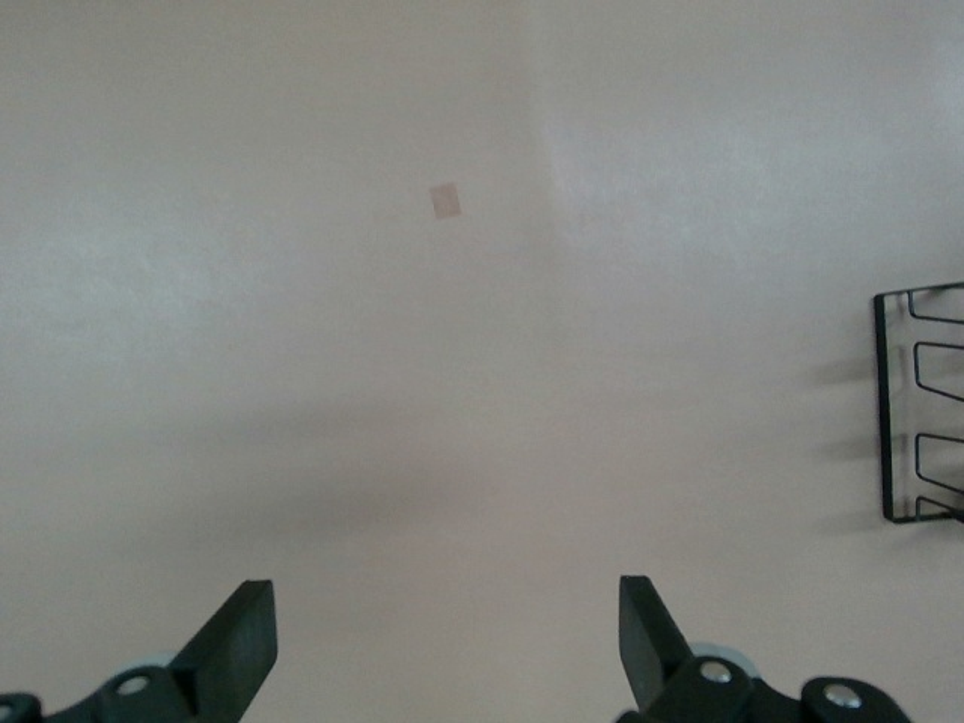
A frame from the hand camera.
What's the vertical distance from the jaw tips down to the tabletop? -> 41 cm
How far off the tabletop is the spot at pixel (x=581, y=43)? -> 0 cm
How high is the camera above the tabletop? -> 56 cm
